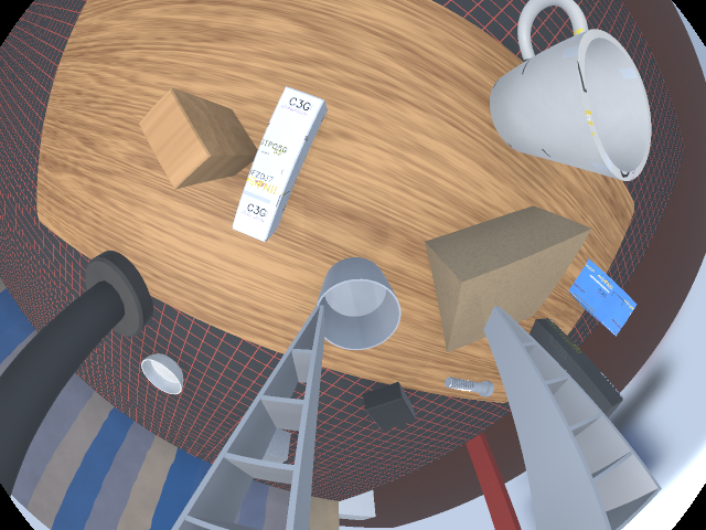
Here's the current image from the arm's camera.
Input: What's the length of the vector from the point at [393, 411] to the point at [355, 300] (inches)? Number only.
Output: 5.1
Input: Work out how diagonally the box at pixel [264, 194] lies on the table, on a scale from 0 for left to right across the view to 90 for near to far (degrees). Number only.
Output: 65
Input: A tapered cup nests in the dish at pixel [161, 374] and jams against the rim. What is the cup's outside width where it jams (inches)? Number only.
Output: 2.1
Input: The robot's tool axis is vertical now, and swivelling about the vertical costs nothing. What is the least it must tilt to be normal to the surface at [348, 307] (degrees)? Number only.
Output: 0
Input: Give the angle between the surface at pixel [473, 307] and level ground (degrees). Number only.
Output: 29
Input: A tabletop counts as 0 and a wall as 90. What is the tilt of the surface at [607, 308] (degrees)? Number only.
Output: 48
